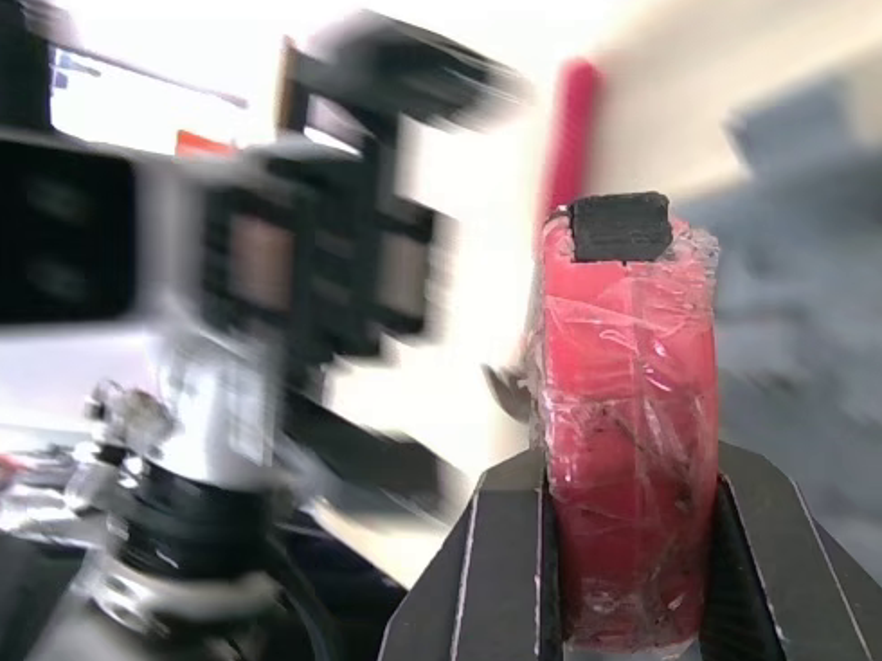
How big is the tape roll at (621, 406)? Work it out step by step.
Real span ≈ 5.2 cm
Opposite edges: (621, 195), (621, 651)
Span in the image = 651 − 195 = 456 px
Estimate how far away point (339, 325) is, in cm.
18.8
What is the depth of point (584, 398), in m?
0.071
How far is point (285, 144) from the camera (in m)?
0.175
